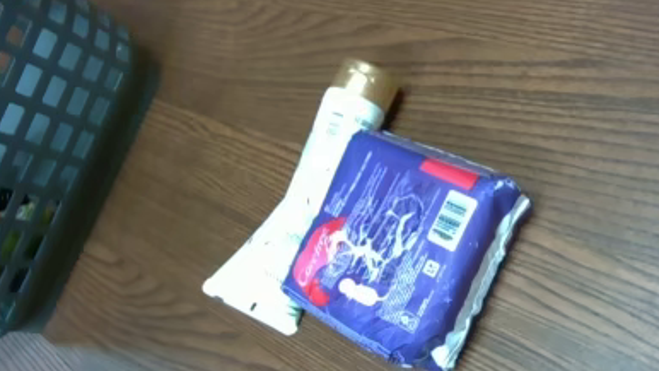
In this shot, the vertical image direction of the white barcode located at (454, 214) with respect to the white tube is up.
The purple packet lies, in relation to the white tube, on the right side of it in the image.
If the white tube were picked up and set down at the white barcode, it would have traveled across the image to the right.
